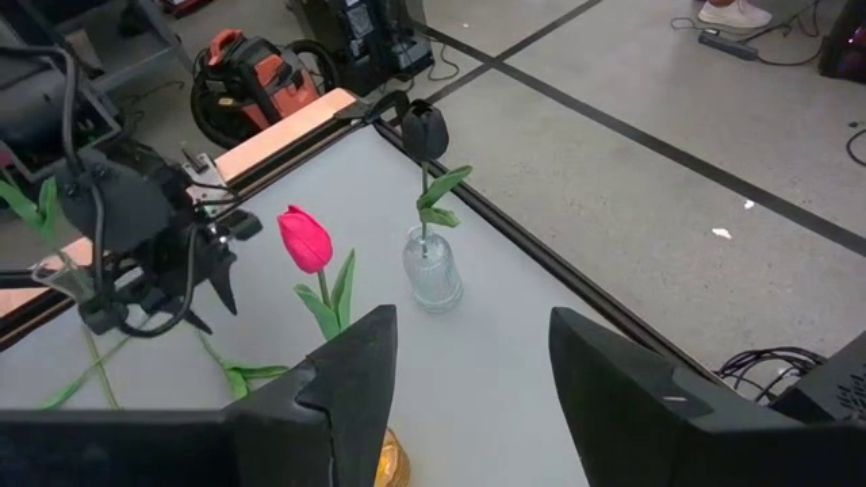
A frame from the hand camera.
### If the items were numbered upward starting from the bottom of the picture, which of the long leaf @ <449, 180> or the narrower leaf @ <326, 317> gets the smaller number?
The narrower leaf.

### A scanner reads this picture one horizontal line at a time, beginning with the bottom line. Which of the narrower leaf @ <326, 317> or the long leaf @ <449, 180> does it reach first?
The narrower leaf.

